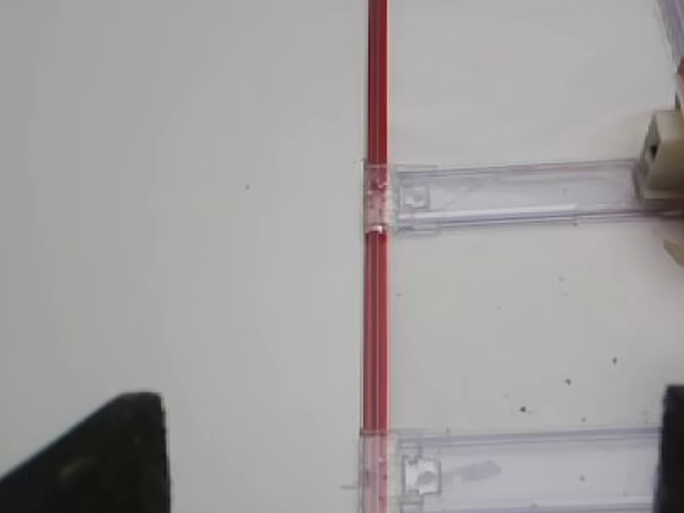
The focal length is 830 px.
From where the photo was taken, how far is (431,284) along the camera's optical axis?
0.38 metres

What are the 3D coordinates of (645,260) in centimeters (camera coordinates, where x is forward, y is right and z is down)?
(37.0, 13.8, 0.2)

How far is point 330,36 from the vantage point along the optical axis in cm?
47.8

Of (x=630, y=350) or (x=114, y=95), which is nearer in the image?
(x=630, y=350)

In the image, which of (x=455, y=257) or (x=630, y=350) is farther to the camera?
(x=455, y=257)

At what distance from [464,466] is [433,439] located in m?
0.02

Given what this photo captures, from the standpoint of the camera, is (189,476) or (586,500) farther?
(189,476)

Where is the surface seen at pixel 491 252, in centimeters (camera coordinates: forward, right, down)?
(38.4, 7.0, -0.2)

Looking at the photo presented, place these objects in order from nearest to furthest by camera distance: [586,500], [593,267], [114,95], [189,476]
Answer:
[586,500] → [189,476] → [593,267] → [114,95]

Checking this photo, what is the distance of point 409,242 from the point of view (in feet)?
1.29

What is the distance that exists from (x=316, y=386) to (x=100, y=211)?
15.1 centimetres

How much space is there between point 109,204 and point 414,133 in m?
0.16

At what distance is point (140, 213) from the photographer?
42.5cm

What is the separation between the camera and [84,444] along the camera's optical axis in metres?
0.10

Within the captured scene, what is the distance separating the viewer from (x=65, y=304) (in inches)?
15.77

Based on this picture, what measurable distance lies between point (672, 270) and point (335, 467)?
0.568 ft

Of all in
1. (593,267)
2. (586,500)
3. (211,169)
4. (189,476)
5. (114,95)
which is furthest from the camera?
(114,95)

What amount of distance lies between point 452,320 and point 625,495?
0.10 m

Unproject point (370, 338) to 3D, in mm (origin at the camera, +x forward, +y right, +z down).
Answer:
(369, 13, 37)

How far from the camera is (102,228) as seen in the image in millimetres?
422

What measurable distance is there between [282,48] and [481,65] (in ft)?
0.37

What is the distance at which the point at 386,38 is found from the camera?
0.47 metres

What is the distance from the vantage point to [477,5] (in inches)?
18.71
